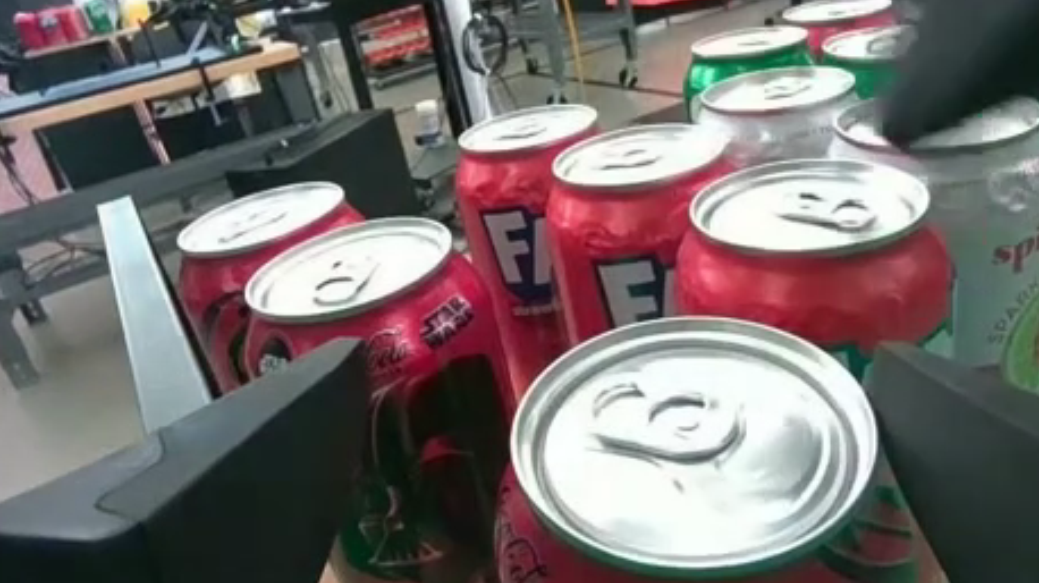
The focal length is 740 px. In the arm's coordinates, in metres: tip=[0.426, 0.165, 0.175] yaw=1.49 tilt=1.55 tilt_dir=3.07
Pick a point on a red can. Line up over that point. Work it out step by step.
Red can: at (695, 486)
Where the gripper would land: (624, 400)
Offset right in the picture ≈ 0.008 m
Offset up in the picture ≈ -0.016 m
Picture right, in the arm's axes = (cos(yaw), sin(yaw)) = (cos(1.49), sin(1.49)) = (0.081, 0.997)
Picture up, in the arm's axes = (-sin(yaw), cos(yaw)) = (-0.997, 0.081)
Move = offset right * picture right + offset up * picture up = 0.008 * (0.081, 0.997) + (-0.016) * (-0.997, 0.081) = (0.017, 0.007) m
Goal = tip + move = (0.426, 0.165) + (0.017, 0.007) = (0.443, 0.172) m
Length of the move = sqrt(0.017^2 + 0.007^2) = 0.018 m
Lined up already (within 0.02 m)? 0.018 < 0.02, so yes
